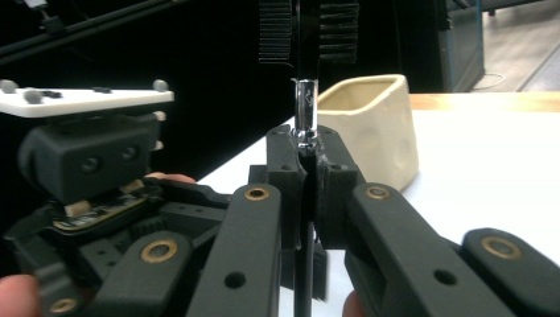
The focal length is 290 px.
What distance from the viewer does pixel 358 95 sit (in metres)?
0.313

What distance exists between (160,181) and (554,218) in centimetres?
28.1

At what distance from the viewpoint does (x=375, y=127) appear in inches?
9.53

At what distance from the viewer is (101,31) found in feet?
2.770

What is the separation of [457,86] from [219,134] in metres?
1.347

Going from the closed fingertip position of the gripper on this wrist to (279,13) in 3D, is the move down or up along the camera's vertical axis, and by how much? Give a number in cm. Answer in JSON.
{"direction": "up", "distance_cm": 5.5}

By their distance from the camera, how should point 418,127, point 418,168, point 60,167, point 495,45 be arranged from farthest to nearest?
1. point 495,45
2. point 418,127
3. point 418,168
4. point 60,167

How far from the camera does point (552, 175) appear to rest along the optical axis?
247 mm

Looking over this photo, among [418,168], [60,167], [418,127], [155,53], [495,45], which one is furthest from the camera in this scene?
[495,45]

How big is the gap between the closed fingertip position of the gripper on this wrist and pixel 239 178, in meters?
0.343

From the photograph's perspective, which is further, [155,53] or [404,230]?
[155,53]

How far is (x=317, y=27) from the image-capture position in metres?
0.094

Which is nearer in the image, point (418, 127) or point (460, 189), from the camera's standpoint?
point (460, 189)

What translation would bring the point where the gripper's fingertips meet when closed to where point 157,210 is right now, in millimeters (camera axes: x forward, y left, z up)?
(39, 73, -21)

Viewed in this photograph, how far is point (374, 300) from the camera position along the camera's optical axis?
0.066m

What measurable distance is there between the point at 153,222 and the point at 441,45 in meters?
1.562

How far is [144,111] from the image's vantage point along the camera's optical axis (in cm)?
16.7

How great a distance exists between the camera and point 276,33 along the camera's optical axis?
0.319 ft

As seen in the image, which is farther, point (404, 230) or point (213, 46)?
point (213, 46)

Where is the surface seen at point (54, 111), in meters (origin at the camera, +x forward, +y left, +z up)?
(0.124, 0.098, 0.020)

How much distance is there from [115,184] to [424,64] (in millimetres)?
1508

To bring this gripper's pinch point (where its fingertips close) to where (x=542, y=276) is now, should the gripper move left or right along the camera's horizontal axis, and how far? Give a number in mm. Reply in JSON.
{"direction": "right", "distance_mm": 37}

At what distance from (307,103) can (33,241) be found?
0.421 feet

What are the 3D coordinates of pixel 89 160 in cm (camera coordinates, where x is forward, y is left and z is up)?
(13.5, 9.0, -0.1)

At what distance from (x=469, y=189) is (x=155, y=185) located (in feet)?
0.880

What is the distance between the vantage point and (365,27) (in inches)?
47.86

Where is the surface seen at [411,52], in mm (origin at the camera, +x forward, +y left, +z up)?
(1314, -606, 488)
